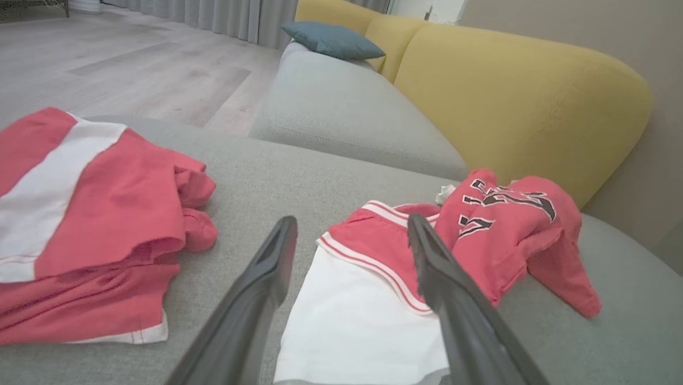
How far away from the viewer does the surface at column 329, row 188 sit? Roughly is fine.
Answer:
Roughly 35cm.
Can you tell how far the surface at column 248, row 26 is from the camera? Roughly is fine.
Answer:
Roughly 320cm.
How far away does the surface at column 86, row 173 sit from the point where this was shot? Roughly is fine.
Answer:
Roughly 21cm.
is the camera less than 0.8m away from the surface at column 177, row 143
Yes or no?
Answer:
Yes.
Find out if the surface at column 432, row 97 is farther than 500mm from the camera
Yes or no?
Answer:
Yes.
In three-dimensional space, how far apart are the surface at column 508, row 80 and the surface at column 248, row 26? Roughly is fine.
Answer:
Roughly 330cm.
